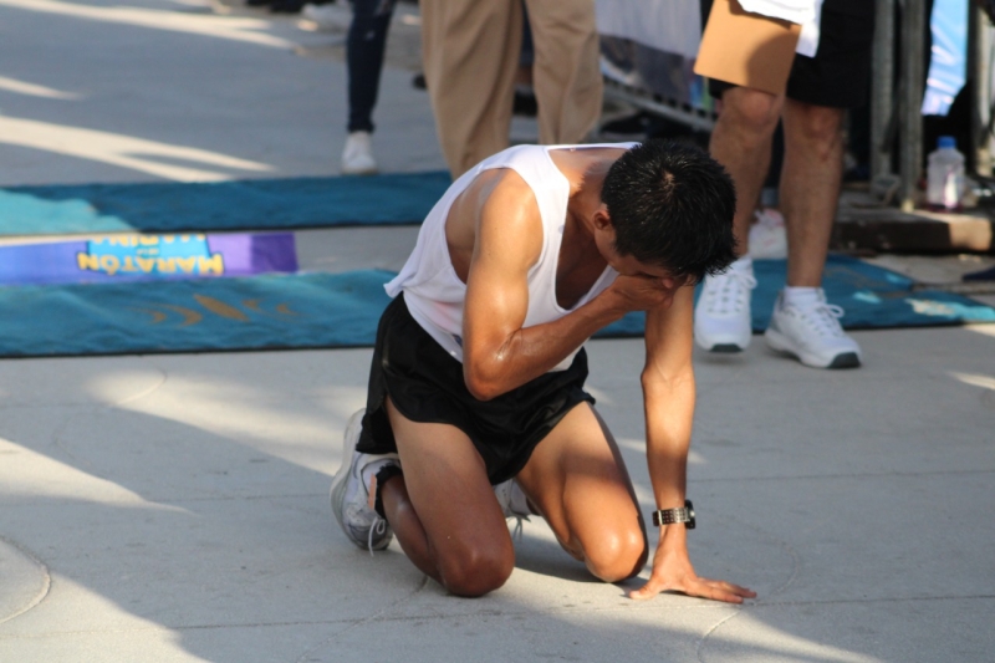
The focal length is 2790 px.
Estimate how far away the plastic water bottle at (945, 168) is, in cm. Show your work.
Endpoints: (950, 135), (945, 209)
True size ~ 26.8 cm
Size in the image = sqrt((950 - 945)**2 + (209 - 135)**2) = 74 px
Depth = focal length * true size / size in the image = 2790 * 26.8 / 74 = 1010.4 cm
